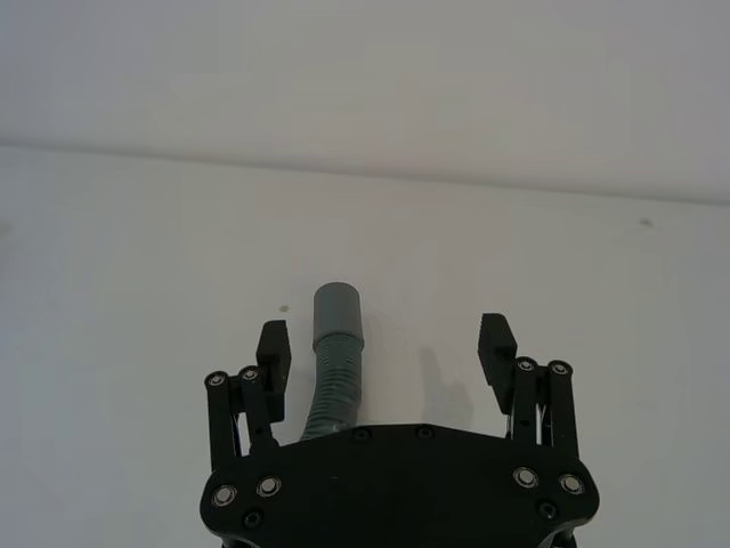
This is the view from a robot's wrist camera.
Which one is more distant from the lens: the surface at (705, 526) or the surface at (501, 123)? surface at (501, 123)
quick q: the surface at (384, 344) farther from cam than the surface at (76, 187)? No.
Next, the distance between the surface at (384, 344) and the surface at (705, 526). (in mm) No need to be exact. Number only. 164
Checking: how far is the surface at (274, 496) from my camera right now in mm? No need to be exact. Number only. 100
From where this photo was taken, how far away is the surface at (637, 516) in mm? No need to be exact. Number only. 192
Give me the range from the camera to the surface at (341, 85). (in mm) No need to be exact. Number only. 336
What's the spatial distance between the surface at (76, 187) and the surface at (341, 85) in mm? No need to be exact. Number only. 233
